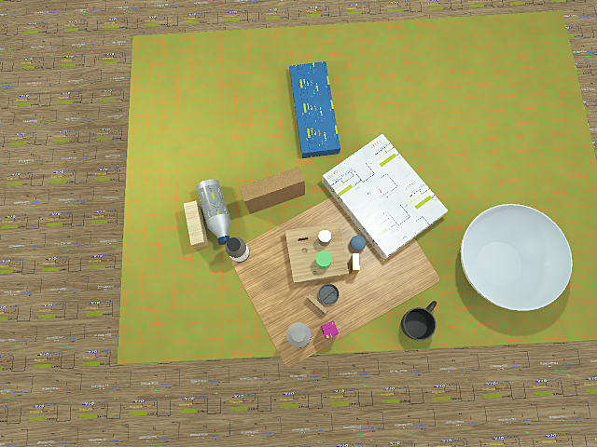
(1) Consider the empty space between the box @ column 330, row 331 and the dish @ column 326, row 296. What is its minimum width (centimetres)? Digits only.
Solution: 4.1
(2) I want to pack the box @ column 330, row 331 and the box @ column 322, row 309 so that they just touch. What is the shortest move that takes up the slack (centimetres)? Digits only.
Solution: 2.3
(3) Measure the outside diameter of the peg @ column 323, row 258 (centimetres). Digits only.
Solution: 3.8
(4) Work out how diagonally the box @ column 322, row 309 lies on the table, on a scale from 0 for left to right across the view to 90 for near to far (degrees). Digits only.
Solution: 42
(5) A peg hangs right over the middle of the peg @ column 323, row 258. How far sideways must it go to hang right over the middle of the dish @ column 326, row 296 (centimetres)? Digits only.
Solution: 7.6
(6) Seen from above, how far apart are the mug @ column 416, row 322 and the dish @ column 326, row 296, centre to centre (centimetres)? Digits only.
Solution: 21.7
